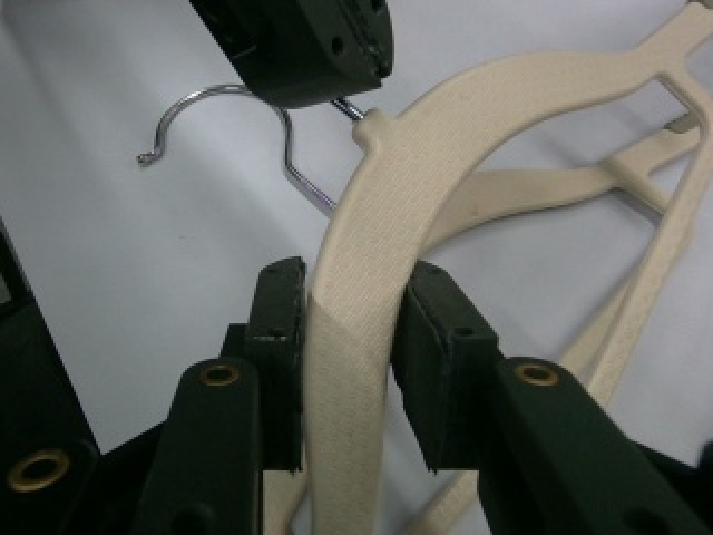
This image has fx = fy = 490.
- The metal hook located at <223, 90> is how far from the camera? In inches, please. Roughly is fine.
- 7 in
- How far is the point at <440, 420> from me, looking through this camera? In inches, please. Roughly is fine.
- 3 in
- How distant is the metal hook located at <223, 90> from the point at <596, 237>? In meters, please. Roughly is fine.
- 0.14 m
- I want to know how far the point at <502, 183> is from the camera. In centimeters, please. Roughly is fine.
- 16 cm
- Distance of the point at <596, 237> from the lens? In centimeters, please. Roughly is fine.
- 16 cm
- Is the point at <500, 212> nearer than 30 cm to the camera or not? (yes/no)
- Yes
